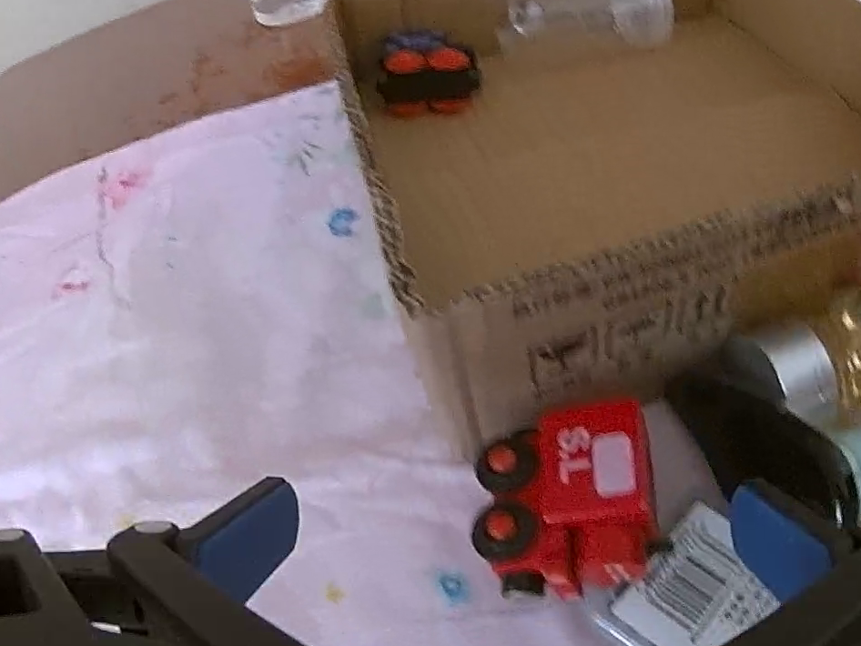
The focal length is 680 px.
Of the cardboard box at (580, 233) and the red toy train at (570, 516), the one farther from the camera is the cardboard box.
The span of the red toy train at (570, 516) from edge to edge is 4.7 cm.
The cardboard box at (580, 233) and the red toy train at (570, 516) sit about 12.8 cm from each other.
